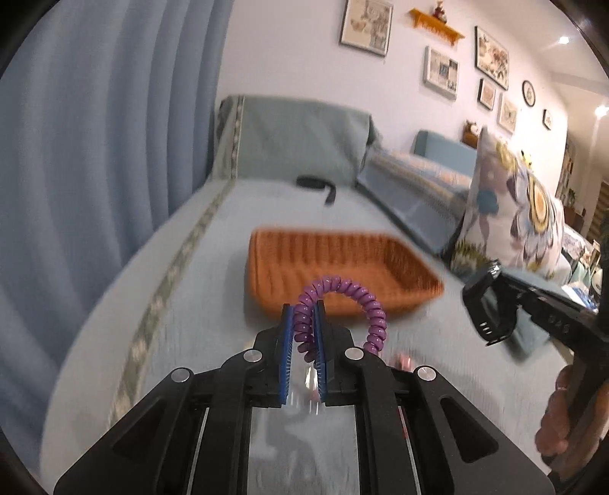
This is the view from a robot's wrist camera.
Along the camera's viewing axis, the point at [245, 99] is 98 cm out.
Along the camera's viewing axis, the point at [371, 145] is 115 cm out.
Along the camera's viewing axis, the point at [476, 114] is 119 cm out.
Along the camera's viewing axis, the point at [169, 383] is 6 cm out.
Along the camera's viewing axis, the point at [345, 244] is 43 cm out.
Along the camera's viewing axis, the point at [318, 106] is 103 cm out.
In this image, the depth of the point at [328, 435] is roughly 18 cm.
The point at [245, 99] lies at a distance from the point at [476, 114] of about 165 cm.
